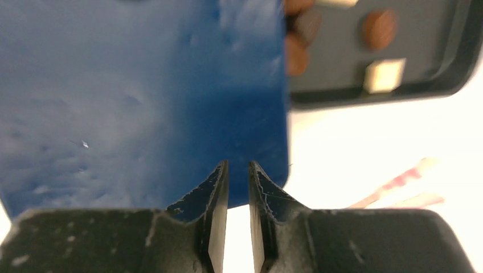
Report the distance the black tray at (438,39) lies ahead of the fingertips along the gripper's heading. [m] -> approximately 0.158 meters
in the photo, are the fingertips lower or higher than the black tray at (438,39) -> lower
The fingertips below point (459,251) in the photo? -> no
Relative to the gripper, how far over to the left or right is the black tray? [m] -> 0.207 meters to the right
